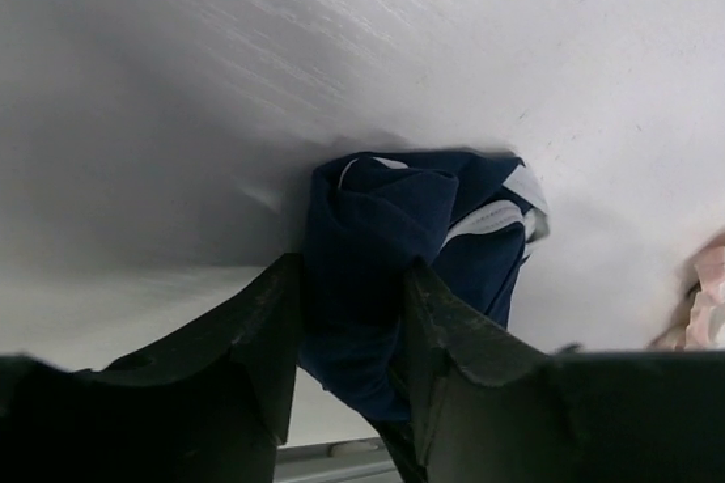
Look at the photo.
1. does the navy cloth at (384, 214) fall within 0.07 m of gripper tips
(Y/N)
Y.
